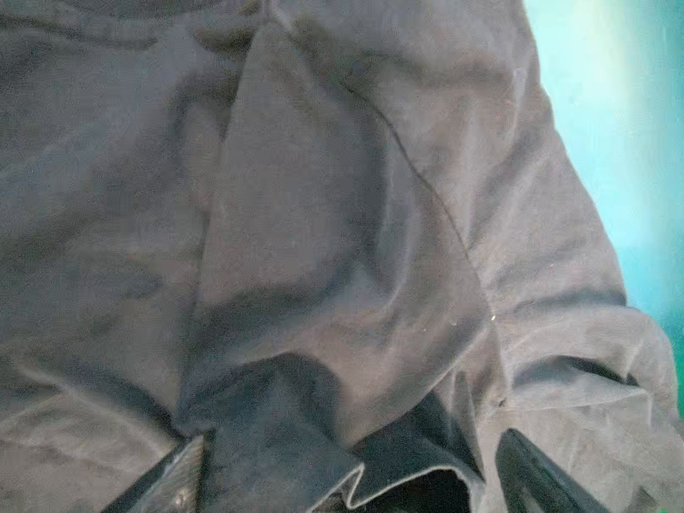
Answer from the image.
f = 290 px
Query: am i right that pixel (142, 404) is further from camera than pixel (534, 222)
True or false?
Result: False
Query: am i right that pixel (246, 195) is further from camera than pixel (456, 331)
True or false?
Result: False
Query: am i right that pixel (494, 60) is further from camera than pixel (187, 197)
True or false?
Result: True
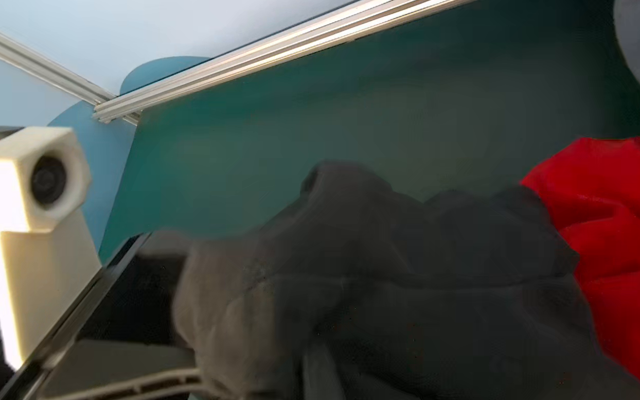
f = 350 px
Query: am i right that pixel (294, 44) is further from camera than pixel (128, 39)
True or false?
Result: False
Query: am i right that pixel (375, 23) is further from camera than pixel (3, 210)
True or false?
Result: True
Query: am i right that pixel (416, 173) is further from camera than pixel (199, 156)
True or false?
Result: False
